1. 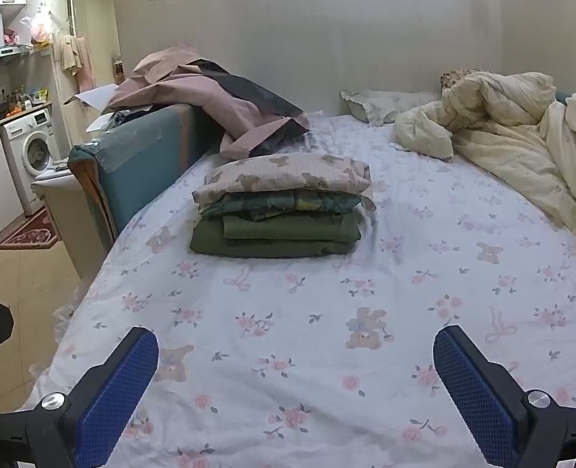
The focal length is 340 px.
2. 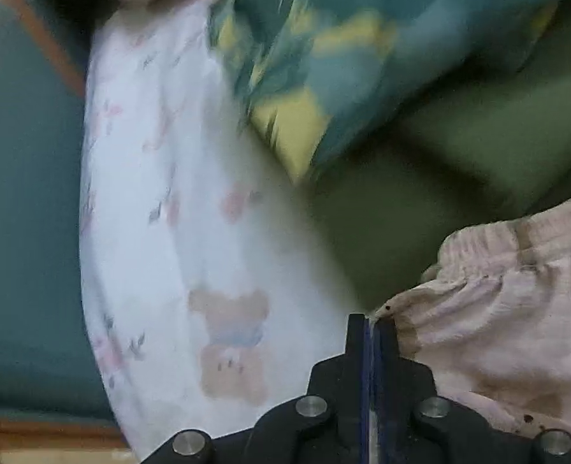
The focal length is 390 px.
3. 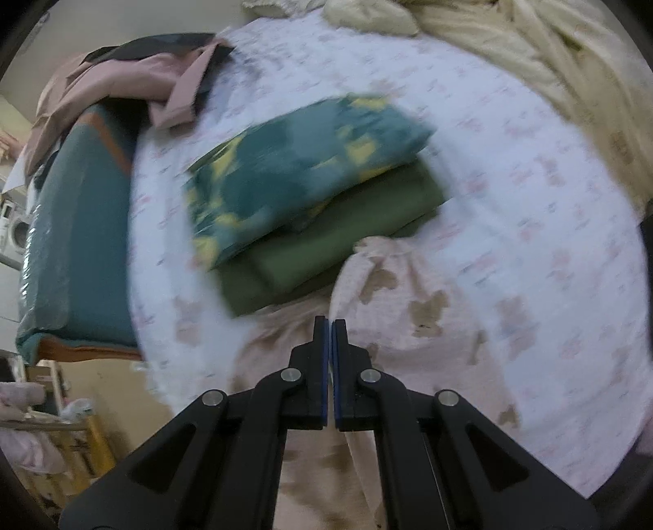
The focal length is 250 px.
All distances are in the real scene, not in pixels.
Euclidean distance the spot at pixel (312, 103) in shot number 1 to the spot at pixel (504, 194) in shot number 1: 117 centimeters
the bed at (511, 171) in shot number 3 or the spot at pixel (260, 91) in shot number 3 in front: the bed at (511, 171) in shot number 3
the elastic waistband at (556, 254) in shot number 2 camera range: 11 centimeters
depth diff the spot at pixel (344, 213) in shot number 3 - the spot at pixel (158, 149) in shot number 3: -17 centimeters
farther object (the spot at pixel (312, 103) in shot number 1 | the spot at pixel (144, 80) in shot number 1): the spot at pixel (312, 103) in shot number 1
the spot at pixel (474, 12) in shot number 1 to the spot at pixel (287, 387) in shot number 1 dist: 191 centimeters
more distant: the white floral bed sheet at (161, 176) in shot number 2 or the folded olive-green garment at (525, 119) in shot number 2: the white floral bed sheet
